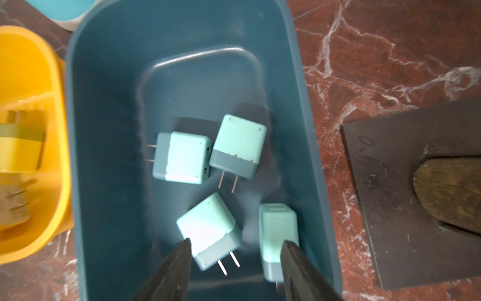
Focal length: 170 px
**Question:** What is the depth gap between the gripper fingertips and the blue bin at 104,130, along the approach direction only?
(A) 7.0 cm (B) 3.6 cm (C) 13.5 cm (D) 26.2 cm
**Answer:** A

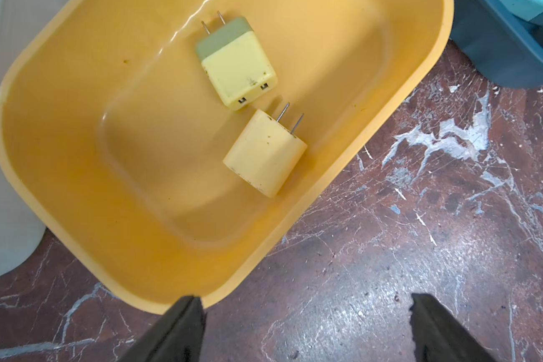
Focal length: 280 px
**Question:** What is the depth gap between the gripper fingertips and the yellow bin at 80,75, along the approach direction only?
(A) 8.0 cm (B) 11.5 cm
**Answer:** B

